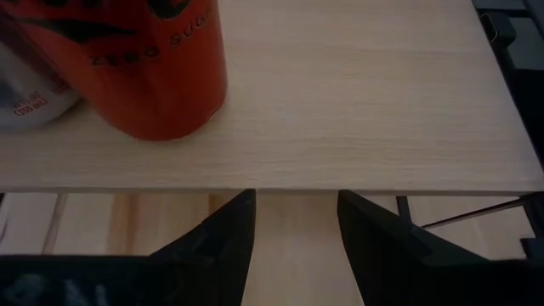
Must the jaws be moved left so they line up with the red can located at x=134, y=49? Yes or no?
yes

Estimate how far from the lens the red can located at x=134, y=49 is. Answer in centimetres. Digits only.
8.6

